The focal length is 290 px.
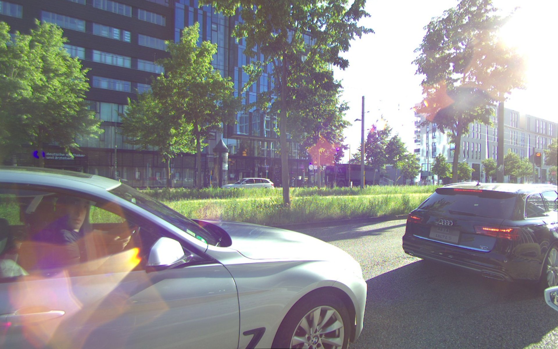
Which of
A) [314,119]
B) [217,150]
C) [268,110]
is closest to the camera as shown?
[268,110]

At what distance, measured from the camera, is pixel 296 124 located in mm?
21011

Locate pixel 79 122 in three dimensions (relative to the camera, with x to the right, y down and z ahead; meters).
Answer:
(-17.23, -4.41, 24.50)

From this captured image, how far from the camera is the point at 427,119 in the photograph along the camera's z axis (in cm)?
1499

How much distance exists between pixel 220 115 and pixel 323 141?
30.0 ft

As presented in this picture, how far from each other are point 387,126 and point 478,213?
43302 mm

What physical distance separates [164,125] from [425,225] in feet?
53.7

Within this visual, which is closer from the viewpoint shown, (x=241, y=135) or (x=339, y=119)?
(x=339, y=119)

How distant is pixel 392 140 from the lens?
92.0 ft

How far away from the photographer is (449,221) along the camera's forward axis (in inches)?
160

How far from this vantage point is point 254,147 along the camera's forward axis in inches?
1937

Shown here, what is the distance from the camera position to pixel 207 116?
19139 millimetres

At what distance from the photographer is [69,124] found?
2351cm

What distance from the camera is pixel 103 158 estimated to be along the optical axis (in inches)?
1487

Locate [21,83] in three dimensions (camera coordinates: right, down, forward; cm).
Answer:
(-1374, -474, 1513)

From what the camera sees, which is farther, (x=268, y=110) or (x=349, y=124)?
(x=349, y=124)

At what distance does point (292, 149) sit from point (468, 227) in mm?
54312

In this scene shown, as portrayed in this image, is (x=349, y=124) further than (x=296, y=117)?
Yes

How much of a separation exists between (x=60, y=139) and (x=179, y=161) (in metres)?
18.0

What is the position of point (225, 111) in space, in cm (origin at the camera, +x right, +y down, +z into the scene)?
(-371, -419, 1922)

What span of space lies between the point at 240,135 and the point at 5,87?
3438cm

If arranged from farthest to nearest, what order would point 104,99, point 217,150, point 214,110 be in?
1. point 104,99
2. point 217,150
3. point 214,110

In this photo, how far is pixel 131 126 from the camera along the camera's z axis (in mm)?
26497
